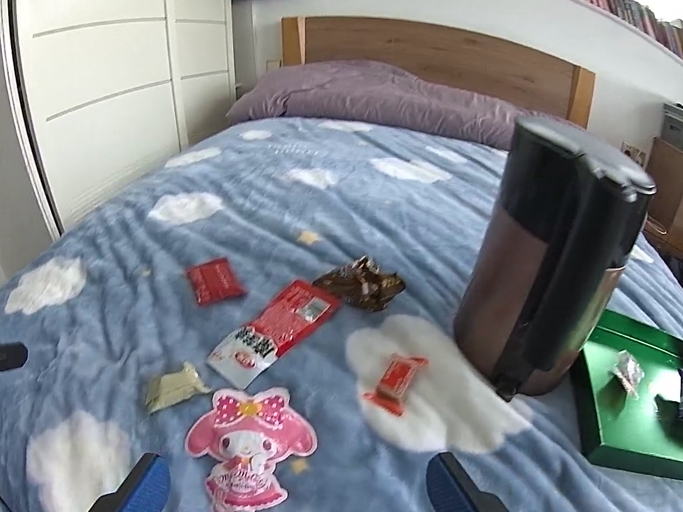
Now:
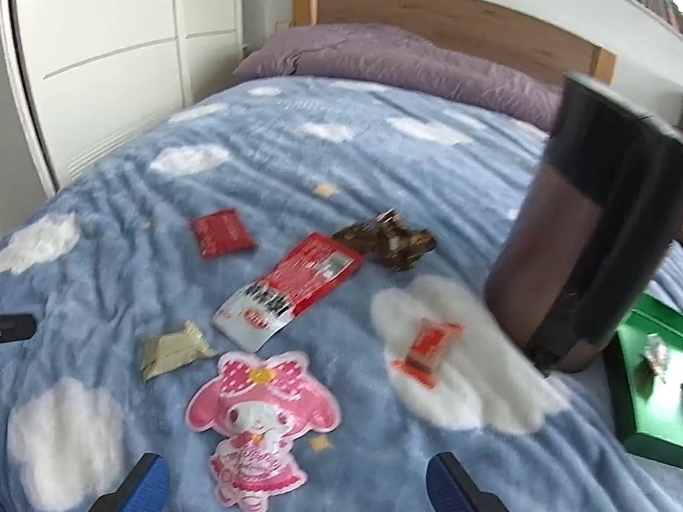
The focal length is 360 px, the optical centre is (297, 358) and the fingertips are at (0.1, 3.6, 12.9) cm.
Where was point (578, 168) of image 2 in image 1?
[526, 208]
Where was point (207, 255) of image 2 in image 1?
[202, 302]
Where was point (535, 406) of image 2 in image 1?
[496, 427]
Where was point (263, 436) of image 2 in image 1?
[251, 460]
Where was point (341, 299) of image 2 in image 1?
[319, 340]
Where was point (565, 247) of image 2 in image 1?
[517, 282]
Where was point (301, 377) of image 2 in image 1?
[283, 409]
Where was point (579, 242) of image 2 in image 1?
[529, 276]
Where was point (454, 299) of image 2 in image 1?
[421, 335]
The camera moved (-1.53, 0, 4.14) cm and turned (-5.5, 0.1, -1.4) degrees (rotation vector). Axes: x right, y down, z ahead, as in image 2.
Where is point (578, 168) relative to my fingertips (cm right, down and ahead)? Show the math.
Match in image 1: (526, 208)
Lens distortion: too large to triangulate
Depth by eye ≈ 15.7 cm
Right of the camera ≈ 18.5 cm
Down from the camera ≈ -12.5 cm
Offset = (right, down, depth) - fingertips = (18.5, -12.5, 15.7) - (0.1, 3.6, 12.9) = (18.4, -16.1, 2.8) cm
Is that point where the fingertips would close? no
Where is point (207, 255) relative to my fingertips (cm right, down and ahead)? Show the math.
Match in image 1: (202, 302)
Lens distortion: small
Corrected for the turn = (202, 302) rotated by (5.5, -0.1, 1.4) degrees = (201, 264)
Parallax in y = 264 - 255 = 9 px, too small to triangulate
Depth by eye ≈ 32.6 cm
Right of the camera ≈ -8.5 cm
Down from the camera ≈ -9.8 cm
Offset = (right, down, depth) - fingertips = (-8.5, -9.8, 32.6) - (0.1, 3.6, 12.9) = (-8.6, -13.4, 19.7) cm
Is that point where the fingertips would close? no
